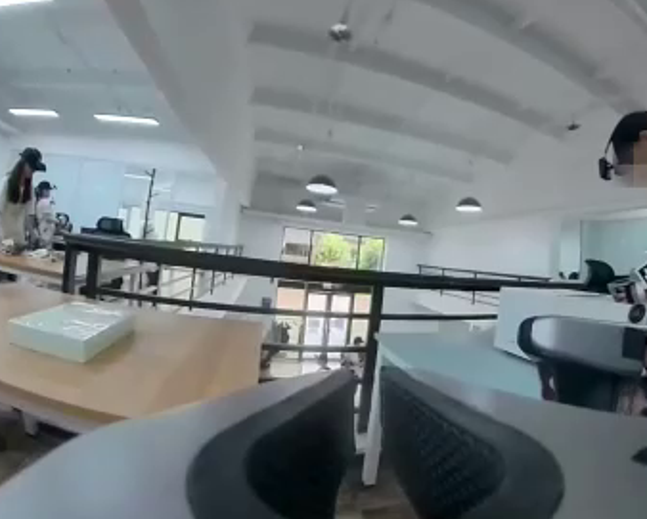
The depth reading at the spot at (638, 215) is 3.90 meters.
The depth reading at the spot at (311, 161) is 7.27 meters.
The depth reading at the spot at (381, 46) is 3.26 meters.
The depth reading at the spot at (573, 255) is 5.23 meters.
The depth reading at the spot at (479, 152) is 5.46 meters.
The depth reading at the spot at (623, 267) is 4.25 meters.
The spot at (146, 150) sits 5.72 meters from the camera.
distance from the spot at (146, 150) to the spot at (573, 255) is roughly 9.93 meters
